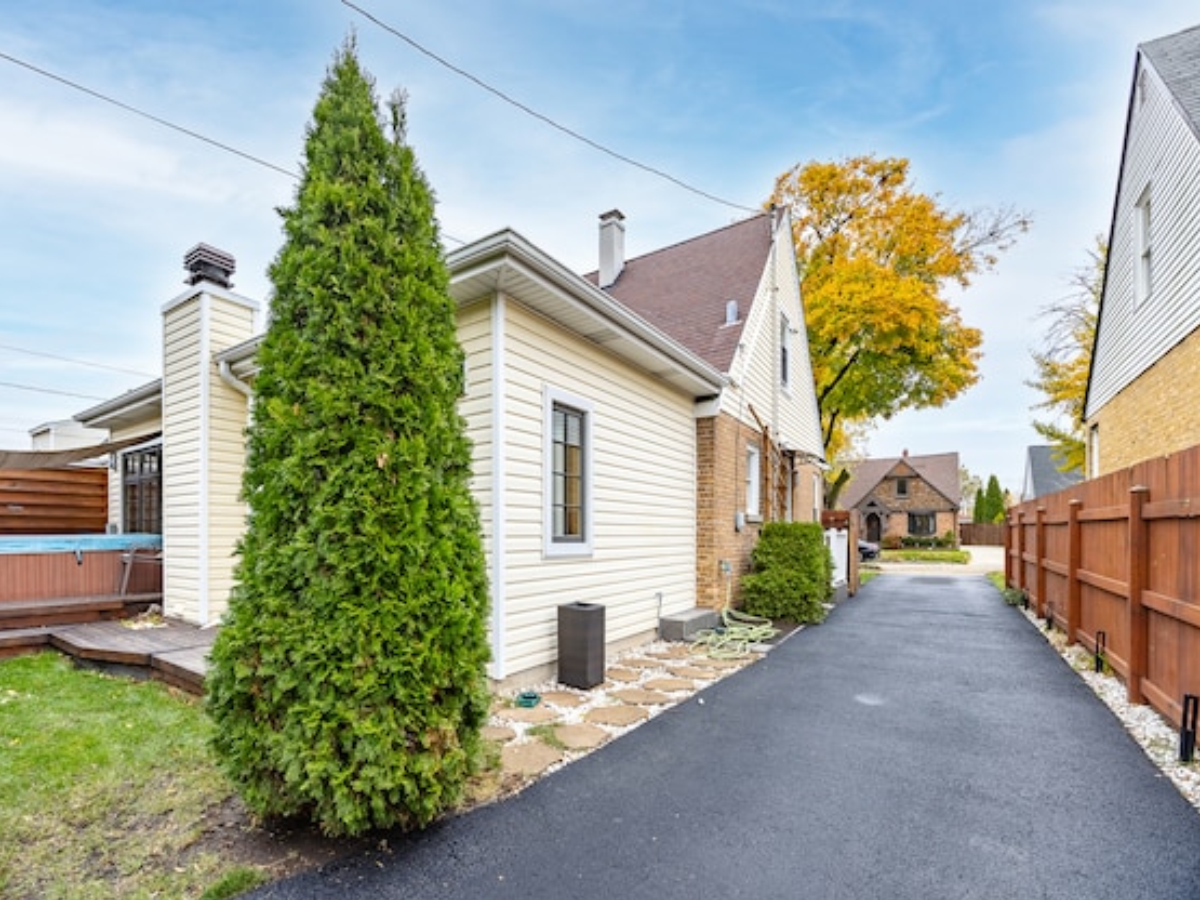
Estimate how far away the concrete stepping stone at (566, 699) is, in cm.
518.4
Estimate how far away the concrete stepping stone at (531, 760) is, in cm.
391.8
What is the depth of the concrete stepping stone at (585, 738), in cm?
433.2
